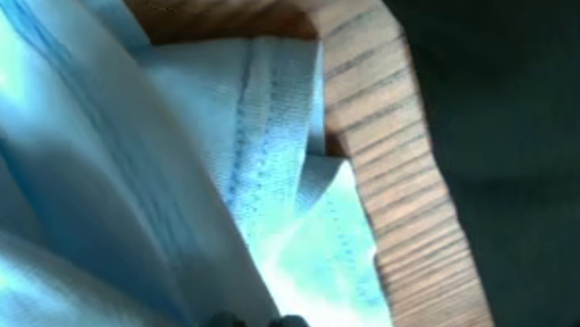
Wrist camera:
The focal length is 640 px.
What is the direct line distance between point (305, 26) and point (111, 12)?
[A] 43 mm [B] 108 mm [C] 68 mm

[A] 43 mm

Need to know the nearer one: point (189, 220) or point (305, 26).
[A] point (189, 220) [B] point (305, 26)

[A] point (189, 220)

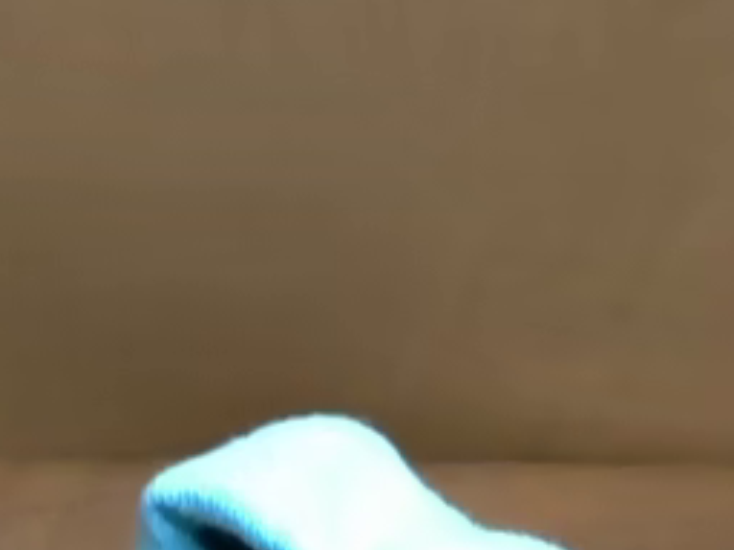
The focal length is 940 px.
What is the direct line distance between point (476, 107) and point (18, 182)?
[A] 248 mm [B] 420 mm

[A] 248 mm

Need to know the nearer one: point (605, 473) or point (591, 205).
[A] point (605, 473) [B] point (591, 205)

[B] point (591, 205)

